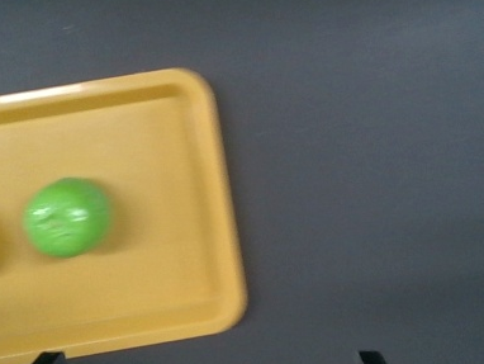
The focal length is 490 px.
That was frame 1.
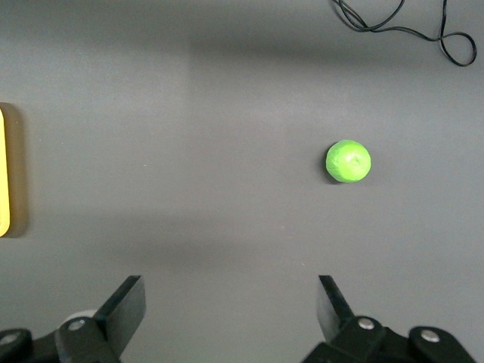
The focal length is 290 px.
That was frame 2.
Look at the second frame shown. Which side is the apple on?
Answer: right
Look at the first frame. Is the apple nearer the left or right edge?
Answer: left
